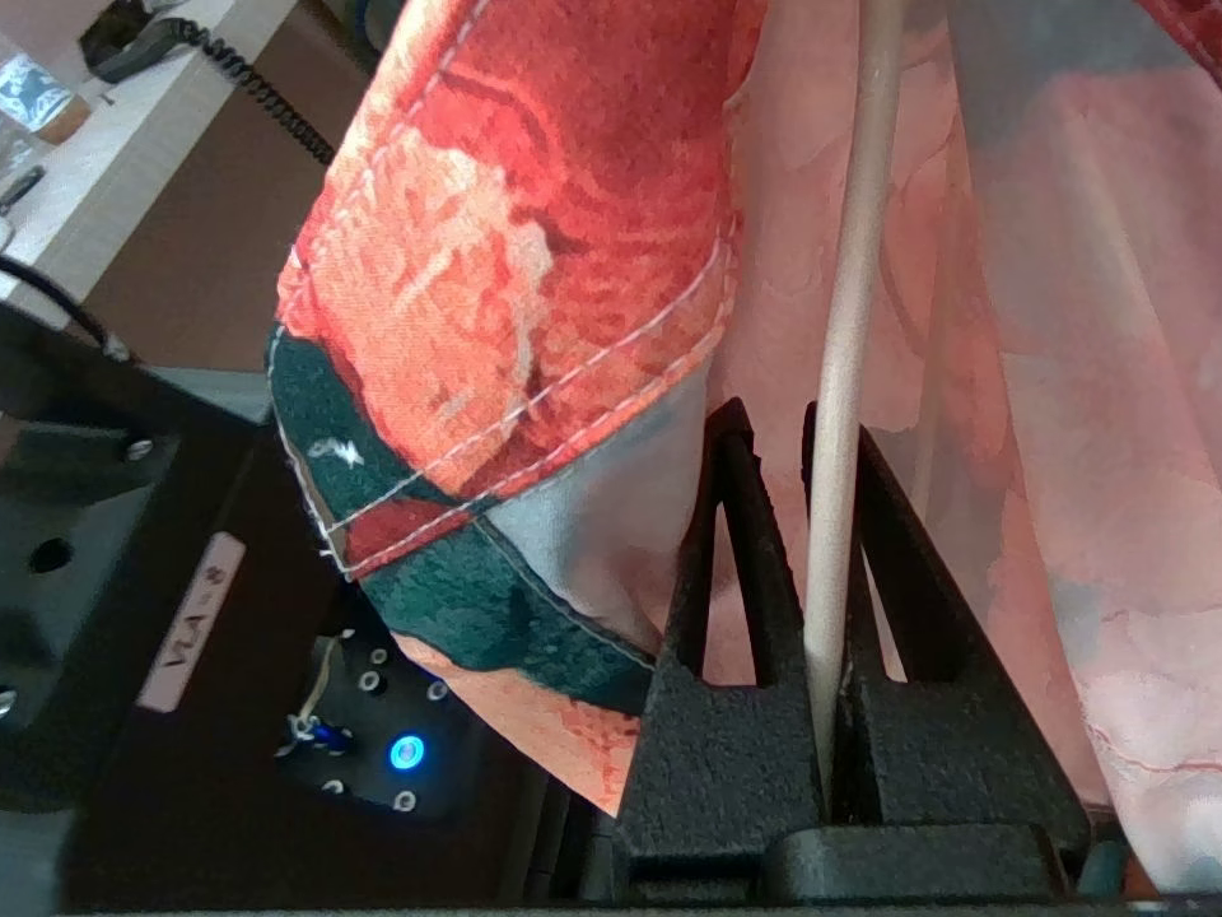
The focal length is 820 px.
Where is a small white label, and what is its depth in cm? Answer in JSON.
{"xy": [220, 562], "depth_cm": 20.0}
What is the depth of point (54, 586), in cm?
17.8
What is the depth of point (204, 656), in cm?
19.6
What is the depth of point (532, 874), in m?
0.40
